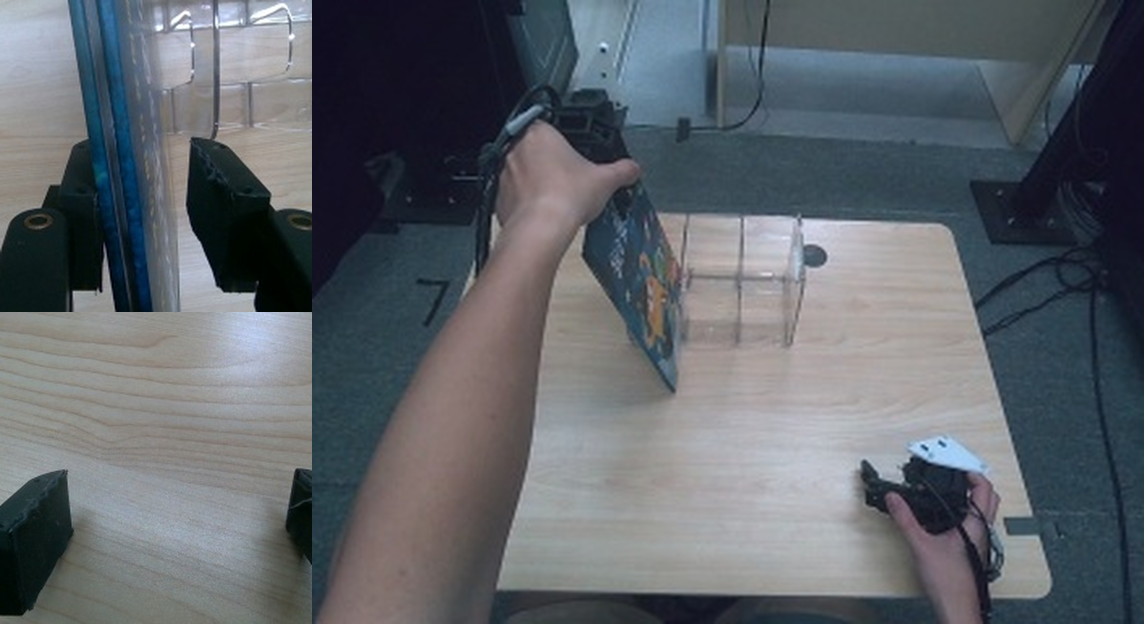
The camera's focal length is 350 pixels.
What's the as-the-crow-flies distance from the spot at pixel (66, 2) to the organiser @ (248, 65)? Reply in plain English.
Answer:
The Euclidean distance from the spot at pixel (66, 2) to the organiser @ (248, 65) measures 0.191 metres.
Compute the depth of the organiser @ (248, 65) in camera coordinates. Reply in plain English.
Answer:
Judging by eye, the organiser @ (248, 65) is 0.372 metres from the camera.
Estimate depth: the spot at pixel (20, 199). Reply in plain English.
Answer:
The spot at pixel (20, 199) lies at roughly 0.342 metres from the camera.
